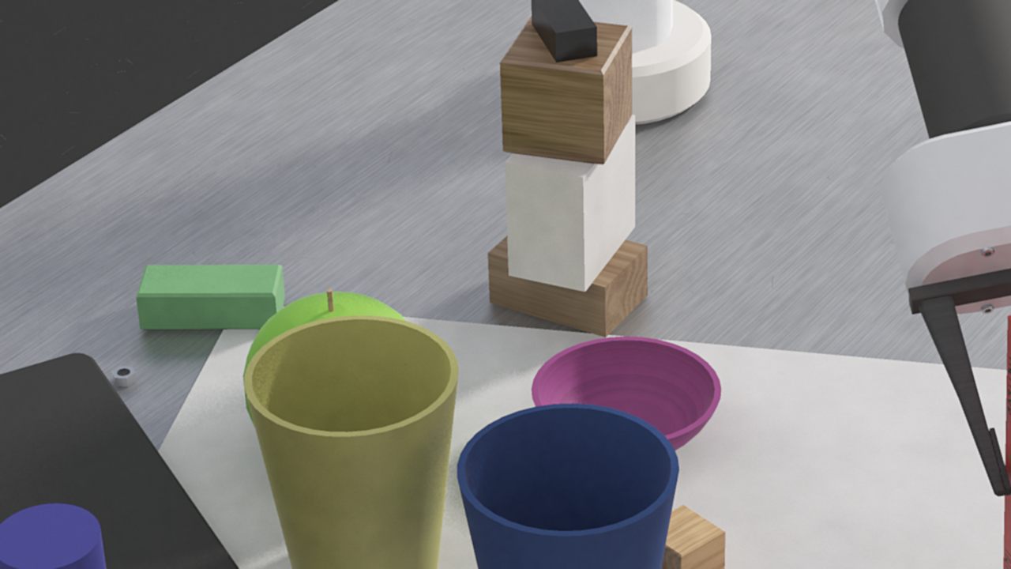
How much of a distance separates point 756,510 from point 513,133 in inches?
8.25

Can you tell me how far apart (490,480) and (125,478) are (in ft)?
0.618

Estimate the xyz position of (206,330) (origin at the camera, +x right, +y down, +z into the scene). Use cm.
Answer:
(-14.2, 2.2, 121.4)

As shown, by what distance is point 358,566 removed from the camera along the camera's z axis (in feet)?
3.318

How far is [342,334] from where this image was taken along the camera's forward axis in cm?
103.8

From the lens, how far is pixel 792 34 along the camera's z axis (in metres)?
1.457

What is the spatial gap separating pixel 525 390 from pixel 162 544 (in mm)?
195

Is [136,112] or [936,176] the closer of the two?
[936,176]

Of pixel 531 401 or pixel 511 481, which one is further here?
pixel 531 401

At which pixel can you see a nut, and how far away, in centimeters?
[124,376], 117.4 centimeters

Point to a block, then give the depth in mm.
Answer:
(565, 28), 1133 mm

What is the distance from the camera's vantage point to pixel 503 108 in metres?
1.155

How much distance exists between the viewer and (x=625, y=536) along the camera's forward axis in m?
0.935

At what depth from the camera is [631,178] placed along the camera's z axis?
3.965ft

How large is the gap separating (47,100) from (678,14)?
1.761m

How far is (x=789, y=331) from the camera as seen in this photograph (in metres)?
1.199

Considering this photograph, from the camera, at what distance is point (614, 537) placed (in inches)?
36.71

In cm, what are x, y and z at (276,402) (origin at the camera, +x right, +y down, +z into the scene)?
(-9.2, 4.8, 102.8)

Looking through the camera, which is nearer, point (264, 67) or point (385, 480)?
point (385, 480)
